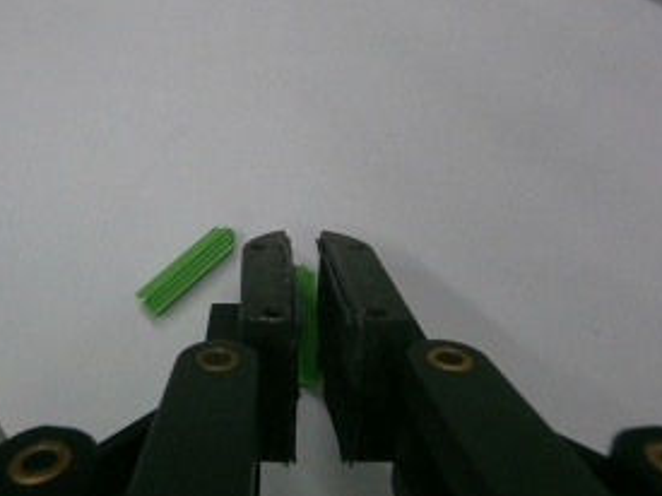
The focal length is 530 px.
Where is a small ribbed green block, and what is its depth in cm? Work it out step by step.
Pixel: (193, 263)
Edge pixels: (145, 306), (232, 231)
Size in pixels = sqrt((232 - 145)^2 + (306 - 231)^2) = 115 px
Physical size: about 2.5 cm
Distance = focal length * physical size / size in pixels = 530 * 2.5 / 115 = 11.5 cm
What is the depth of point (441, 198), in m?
0.120
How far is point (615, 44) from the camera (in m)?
0.134
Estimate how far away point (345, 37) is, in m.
0.144
